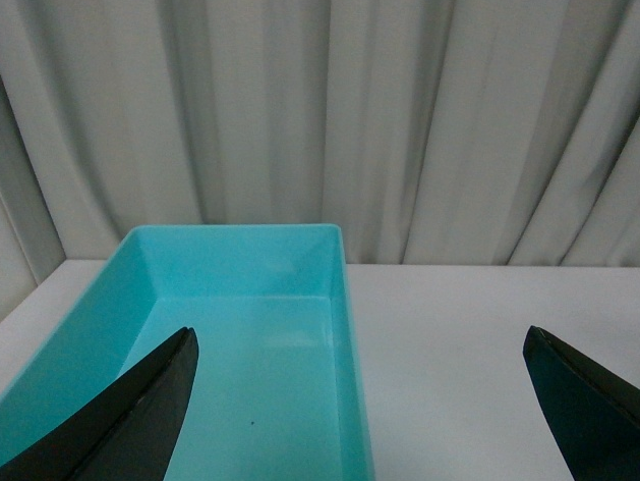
the spot at pixel x=121, y=67 distance to camera	445 mm.
the turquoise bin at x=344, y=302 depth (from camera)	368 mm.
distance from camera to the spot at pixel x=41, y=164	509 mm.
the spot at pixel x=588, y=226 depth estimate	557 mm.
distance from camera to the spot at pixel x=163, y=98	460 mm.
